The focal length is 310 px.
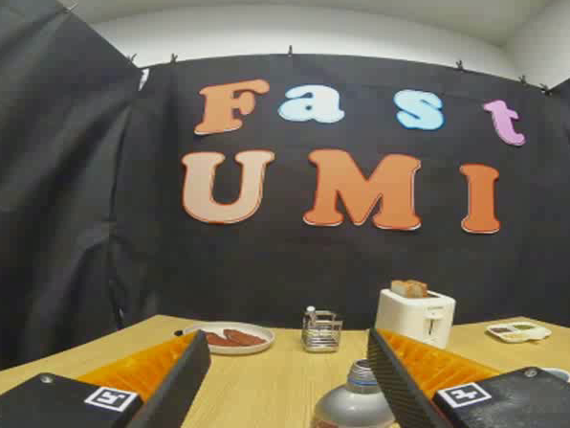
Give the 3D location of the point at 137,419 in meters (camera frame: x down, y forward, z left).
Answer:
(0.067, 0.062, 0.042)

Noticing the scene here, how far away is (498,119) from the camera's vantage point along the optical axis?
2.712ft

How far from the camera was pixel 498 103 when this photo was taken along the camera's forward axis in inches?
32.61

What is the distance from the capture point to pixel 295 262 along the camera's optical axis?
0.870m

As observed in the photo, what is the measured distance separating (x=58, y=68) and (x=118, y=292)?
2.798 feet

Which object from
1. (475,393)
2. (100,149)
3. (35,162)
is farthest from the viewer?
(100,149)

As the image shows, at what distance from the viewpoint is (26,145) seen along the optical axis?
0.608 meters

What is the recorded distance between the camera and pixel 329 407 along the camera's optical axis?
0.678 ft

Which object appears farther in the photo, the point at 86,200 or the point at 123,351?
the point at 86,200

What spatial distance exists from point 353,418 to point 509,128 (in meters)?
1.073

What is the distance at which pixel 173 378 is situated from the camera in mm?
93

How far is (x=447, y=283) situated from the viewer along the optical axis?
0.802 m

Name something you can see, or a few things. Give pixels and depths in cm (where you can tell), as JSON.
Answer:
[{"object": "small pale dish", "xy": [518, 332]}, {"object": "small wire caddy", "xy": [321, 330]}, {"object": "silver bottle", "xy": [348, 422], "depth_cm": 19.0}]

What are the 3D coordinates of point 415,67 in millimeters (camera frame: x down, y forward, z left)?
(-575, 890, -445)

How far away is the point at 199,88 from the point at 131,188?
1.485 ft

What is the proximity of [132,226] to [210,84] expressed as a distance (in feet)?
1.984

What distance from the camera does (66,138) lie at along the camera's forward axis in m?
0.740

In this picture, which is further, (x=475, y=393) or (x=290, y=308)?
(x=290, y=308)
